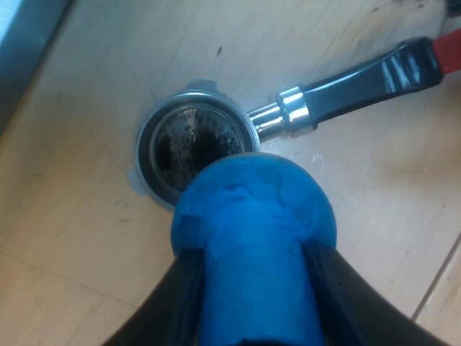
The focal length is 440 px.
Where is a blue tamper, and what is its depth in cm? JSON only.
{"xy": [252, 216], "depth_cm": 11.1}
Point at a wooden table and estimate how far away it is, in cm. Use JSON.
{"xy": [86, 238], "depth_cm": 24.0}
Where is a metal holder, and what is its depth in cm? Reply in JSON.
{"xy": [194, 148], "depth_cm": 22.2}
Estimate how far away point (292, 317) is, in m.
0.083
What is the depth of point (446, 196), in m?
0.261
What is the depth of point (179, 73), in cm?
24.0
